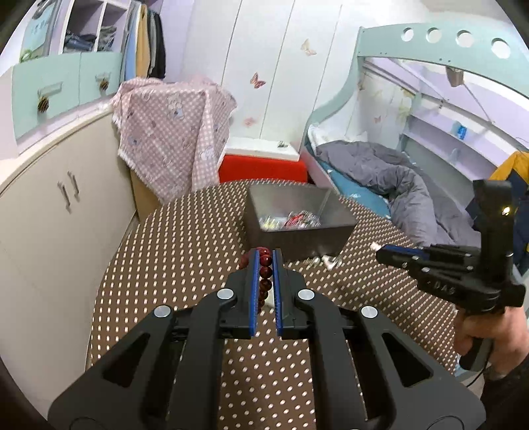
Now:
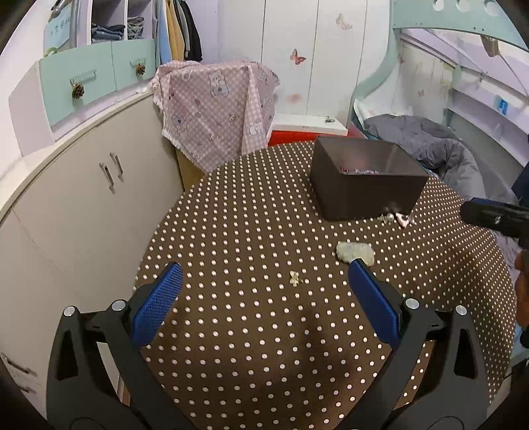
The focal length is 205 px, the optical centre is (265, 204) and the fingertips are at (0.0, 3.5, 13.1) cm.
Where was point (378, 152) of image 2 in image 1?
[312, 196]
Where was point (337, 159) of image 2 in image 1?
[266, 208]
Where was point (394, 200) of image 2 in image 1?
[319, 246]
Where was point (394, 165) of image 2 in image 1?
[325, 212]
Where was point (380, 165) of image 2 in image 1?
[314, 206]
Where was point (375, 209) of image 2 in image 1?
[301, 254]
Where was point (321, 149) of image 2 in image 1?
[251, 200]
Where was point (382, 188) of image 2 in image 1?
[305, 238]
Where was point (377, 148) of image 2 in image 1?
[312, 193]
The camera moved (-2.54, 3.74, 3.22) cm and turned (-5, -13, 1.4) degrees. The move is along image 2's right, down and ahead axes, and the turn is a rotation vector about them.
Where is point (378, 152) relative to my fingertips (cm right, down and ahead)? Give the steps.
Match in image 1: (312, 196)
Lens distortion: too large to triangulate
Depth: about 27.2 cm
Right of the camera: about 17.2 cm
Down from the camera: about -7.9 cm
From the fingertips = (right, down, depth) - fingertips = (17.2, -7.9, 27.2) - (0.0, 3.5, 13.1) = (17.2, -11.4, 14.1) cm
Between the fingers? no
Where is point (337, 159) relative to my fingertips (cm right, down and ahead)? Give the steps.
Match in image 1: (266, 208)
Lens distortion: too large to triangulate
Depth: about 27.5 cm
Right of the camera: about 10.3 cm
Down from the camera: about -6.4 cm
From the fingertips = (right, down, depth) - fingertips = (10.3, -6.4, 27.5) - (0.0, 3.5, 13.1) = (10.3, -9.9, 14.4) cm
Between the fingers? no
